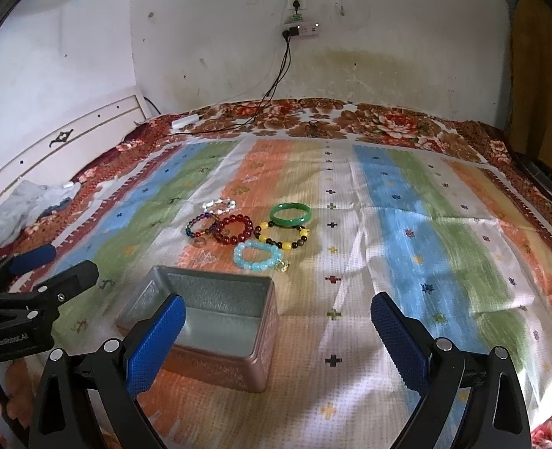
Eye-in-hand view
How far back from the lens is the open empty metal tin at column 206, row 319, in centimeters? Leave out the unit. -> 25.2
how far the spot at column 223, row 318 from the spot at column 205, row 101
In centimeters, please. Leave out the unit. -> 118.7
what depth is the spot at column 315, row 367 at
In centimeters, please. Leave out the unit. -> 19.1
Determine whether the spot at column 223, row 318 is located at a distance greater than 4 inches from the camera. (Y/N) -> Y
